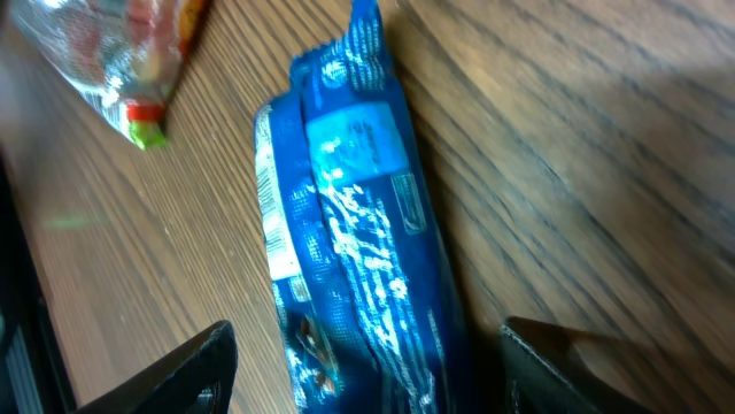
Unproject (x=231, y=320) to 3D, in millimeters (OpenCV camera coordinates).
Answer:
(-59, 51, 165)

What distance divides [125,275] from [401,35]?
0.215 metres

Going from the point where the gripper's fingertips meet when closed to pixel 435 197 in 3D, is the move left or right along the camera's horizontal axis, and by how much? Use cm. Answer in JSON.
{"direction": "right", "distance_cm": 2.1}

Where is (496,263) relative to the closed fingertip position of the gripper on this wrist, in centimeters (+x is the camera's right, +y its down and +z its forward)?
(3.5, -1.9, 0.3)

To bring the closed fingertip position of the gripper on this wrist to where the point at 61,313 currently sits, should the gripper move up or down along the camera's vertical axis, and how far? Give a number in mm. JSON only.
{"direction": "down", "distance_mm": 52}

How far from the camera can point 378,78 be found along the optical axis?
0.298 ft

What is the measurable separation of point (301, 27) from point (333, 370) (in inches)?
4.50

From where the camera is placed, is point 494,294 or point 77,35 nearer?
point 494,294

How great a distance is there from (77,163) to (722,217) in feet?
1.100

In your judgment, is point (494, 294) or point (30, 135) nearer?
point (494, 294)

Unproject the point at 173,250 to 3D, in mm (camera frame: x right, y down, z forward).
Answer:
(-98, 23, 191)

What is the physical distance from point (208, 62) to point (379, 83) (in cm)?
11.2

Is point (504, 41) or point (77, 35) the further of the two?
point (77, 35)

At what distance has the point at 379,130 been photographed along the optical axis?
0.085 meters

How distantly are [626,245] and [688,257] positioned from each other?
0.011 m

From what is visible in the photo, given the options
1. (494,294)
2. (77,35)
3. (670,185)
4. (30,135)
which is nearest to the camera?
(670,185)

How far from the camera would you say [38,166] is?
311 mm

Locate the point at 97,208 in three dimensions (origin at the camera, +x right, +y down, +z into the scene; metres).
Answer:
(-0.178, 0.002, 0.246)

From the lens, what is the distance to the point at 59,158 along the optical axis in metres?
0.283

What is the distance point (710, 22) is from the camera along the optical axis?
0.072m

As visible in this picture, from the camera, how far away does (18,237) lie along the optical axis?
33.6 centimetres

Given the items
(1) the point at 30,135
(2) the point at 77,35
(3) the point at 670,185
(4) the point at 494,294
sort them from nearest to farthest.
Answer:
(3) the point at 670,185
(4) the point at 494,294
(2) the point at 77,35
(1) the point at 30,135

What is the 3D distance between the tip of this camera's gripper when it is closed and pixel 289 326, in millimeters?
19

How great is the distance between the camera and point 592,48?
84 millimetres

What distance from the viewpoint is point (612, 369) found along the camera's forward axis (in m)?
0.084

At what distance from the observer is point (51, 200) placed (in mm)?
298
